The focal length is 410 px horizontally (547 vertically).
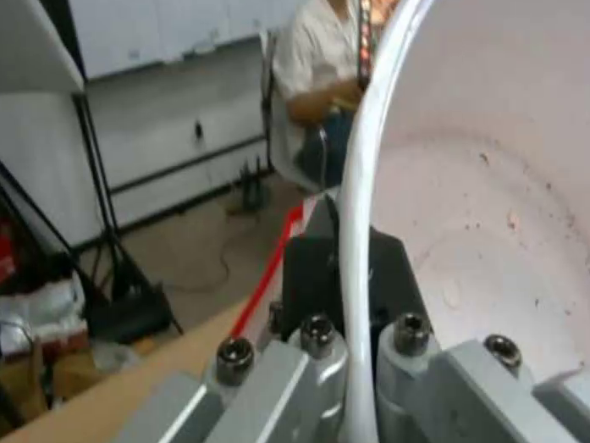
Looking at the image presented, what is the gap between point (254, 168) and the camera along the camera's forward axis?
3.284 metres

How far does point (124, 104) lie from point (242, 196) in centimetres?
96.6

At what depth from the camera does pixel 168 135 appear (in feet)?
9.291

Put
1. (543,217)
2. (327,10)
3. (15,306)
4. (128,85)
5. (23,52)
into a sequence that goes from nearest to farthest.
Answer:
(543,217)
(23,52)
(15,306)
(327,10)
(128,85)

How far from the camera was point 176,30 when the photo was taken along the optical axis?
8.344ft

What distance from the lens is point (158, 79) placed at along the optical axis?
269.6 centimetres

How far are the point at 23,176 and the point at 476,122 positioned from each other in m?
2.765

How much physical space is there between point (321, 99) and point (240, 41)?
132.3 centimetres

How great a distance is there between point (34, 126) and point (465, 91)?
8.887 ft

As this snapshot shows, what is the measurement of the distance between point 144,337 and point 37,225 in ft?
3.557

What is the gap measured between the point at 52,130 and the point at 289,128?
1.485 metres

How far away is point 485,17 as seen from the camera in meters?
0.189

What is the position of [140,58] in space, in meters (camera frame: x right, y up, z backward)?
(-0.915, 0.721, -2.443)

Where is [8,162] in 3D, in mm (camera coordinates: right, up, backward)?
(-1637, 253, -2344)

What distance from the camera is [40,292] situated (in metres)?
1.652

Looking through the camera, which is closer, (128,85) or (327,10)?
(327,10)

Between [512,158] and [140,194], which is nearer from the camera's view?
[512,158]

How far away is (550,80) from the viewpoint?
0.211 m

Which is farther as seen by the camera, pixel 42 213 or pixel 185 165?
pixel 185 165

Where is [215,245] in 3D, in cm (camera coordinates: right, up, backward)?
(-51.6, -11.6, -268.4)

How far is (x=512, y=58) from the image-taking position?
20.6cm

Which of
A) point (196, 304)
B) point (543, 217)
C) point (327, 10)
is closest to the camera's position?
point (543, 217)

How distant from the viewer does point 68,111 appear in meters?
2.452
